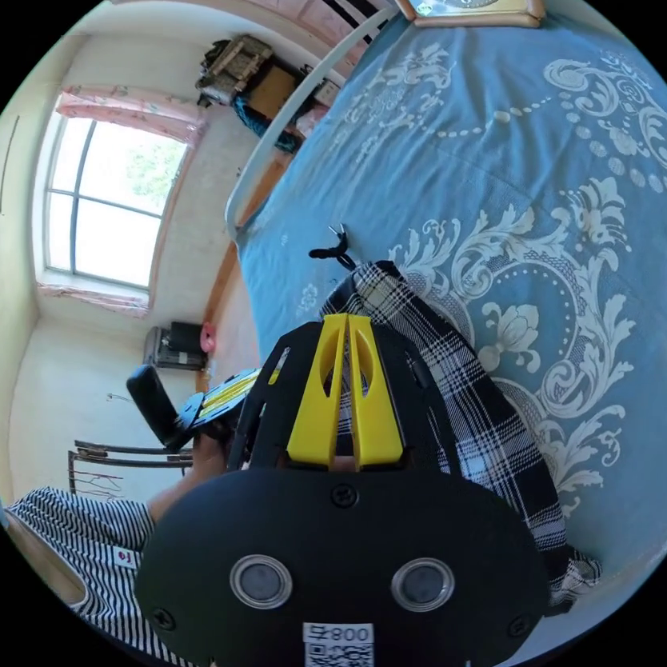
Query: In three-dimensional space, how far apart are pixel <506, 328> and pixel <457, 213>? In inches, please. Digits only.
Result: 5.8
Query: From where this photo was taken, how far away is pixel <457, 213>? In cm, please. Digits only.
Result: 22.1
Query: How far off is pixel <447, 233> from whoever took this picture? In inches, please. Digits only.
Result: 9.1
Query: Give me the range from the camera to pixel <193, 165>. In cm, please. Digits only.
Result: 209.7
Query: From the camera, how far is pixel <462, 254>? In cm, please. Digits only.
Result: 21.5
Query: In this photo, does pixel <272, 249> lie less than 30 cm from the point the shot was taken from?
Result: no
